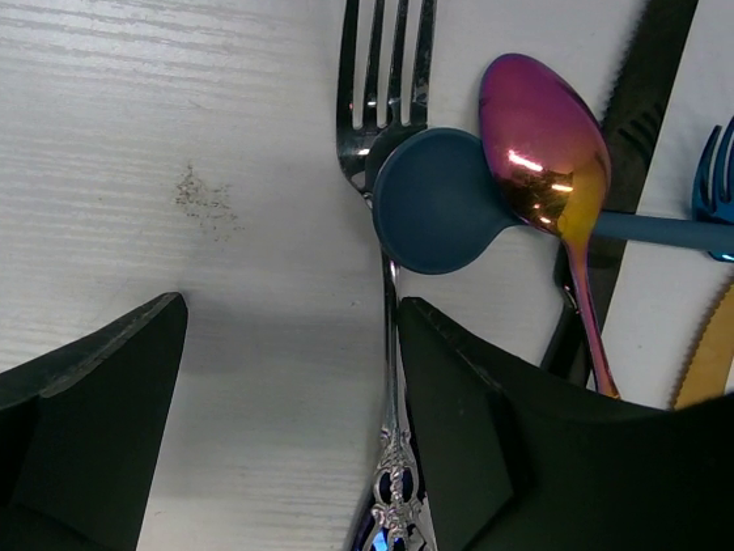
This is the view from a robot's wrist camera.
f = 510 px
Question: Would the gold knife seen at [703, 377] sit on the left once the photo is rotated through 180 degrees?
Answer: yes

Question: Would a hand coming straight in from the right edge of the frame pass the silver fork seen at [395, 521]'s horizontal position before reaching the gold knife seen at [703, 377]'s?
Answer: no

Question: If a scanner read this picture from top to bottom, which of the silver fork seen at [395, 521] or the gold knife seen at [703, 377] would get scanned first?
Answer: the gold knife

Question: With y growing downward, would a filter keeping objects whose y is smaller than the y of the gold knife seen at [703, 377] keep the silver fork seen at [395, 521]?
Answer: no

